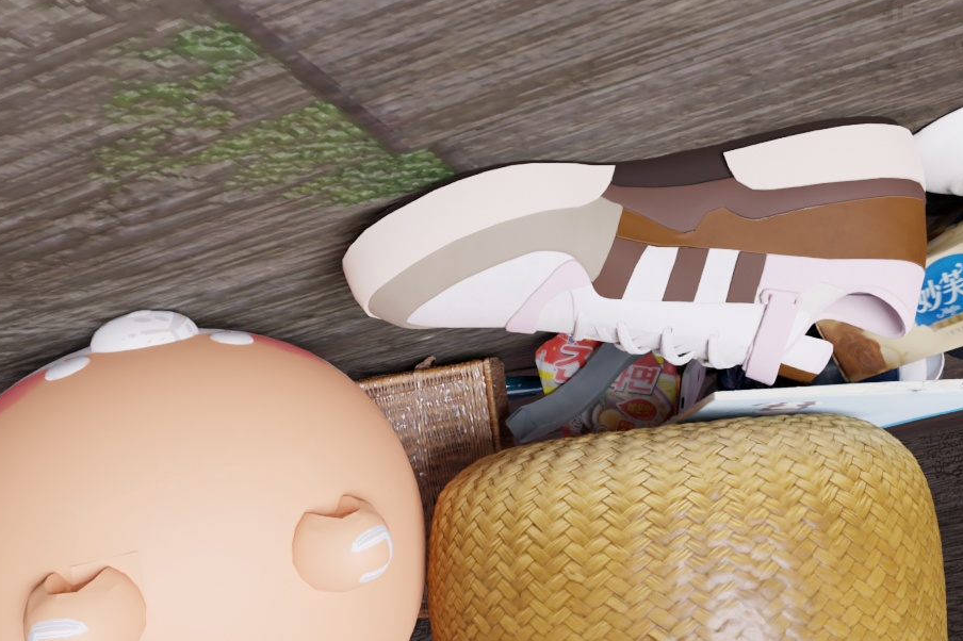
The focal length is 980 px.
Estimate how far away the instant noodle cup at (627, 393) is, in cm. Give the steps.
Opposite edges: (539, 376), (680, 376)
Physical size parallel to the image plane ≈ 11.3 cm
Size in pixels = 680 - 539 = 141 px
Depth = focal length * physical size / size in pixels = 980 * 11.3 / 141 = 78.5 cm
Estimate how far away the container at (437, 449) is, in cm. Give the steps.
Opposite edges: (360, 381), (428, 527)
Physical size parallel to the image plane ≈ 12.4 cm
Size in pixels = sqrt((428 - 360)^2 + (527 - 381)^2) = 161 px
Depth = focal length * physical size / size in pixels = 980 * 12.4 / 161 = 75.5 cm
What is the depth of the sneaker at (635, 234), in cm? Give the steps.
Opposite edges: (355, 300), (926, 222)
Physical size parallel to the image plane ≈ 28.8 cm
Size in pixels = sqrt((926 - 355)^2 + (300 - 222)^2) = 576 px
Depth = focal length * physical size / size in pixels = 980 * 28.8 / 576 = 49.0 cm
